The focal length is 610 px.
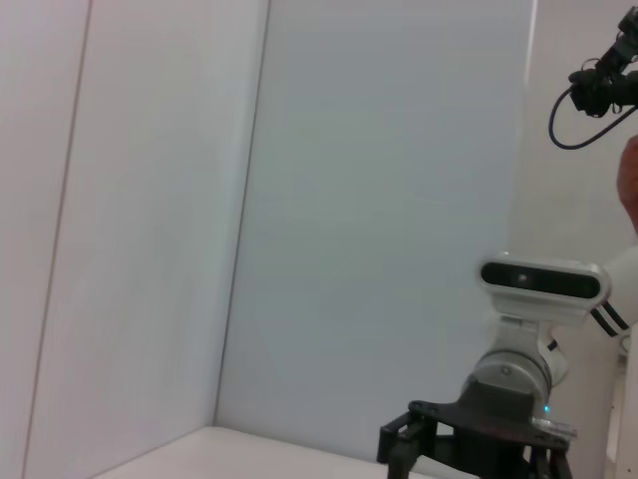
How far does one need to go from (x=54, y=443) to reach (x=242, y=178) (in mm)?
479

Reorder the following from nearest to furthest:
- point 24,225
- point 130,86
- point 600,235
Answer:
1. point 24,225
2. point 130,86
3. point 600,235

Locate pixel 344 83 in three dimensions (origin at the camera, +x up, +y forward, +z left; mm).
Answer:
(239, 914, -48)

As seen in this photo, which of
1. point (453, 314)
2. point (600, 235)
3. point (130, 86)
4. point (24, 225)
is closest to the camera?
point (24, 225)

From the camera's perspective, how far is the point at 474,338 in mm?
829

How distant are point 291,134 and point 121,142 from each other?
0.34m

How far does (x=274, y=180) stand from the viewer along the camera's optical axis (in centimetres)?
93.5

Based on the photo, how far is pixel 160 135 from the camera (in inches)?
28.04

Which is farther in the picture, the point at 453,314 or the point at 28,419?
the point at 453,314

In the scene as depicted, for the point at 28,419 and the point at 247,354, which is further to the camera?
the point at 247,354

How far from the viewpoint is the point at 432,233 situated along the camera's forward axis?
2.808 ft

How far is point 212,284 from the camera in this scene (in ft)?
2.89

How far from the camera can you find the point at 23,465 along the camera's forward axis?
1.811ft

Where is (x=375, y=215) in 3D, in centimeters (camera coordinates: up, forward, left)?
(4.0, 88.2, -9.2)

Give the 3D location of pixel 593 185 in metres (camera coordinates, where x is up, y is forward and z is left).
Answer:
(0.131, 1.408, -0.646)

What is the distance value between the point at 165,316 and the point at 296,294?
0.704ft

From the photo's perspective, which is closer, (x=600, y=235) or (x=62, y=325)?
(x=62, y=325)

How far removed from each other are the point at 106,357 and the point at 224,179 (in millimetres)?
328

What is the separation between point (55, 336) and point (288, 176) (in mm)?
451

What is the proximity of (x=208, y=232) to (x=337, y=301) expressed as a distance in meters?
0.21

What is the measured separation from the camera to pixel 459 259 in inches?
33.19

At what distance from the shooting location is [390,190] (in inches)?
34.58

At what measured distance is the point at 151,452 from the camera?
0.77 metres
